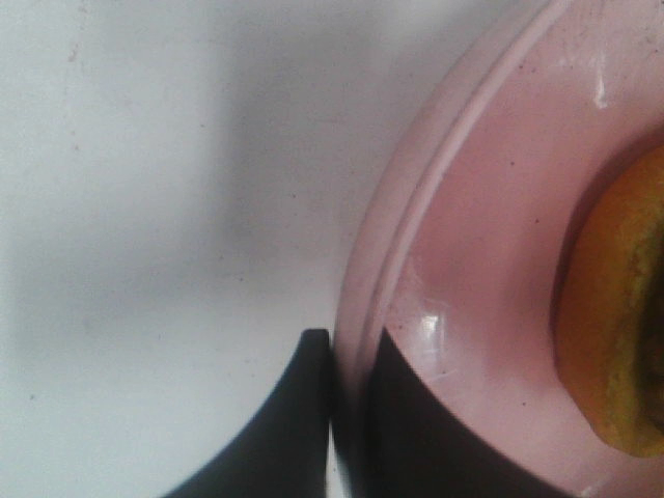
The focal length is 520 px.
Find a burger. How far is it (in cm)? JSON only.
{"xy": [623, 311], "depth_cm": 13.3}
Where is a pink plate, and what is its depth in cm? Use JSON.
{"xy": [488, 259], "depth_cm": 13.5}
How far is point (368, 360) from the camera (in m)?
0.10
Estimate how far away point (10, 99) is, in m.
0.12
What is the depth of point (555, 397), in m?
0.15
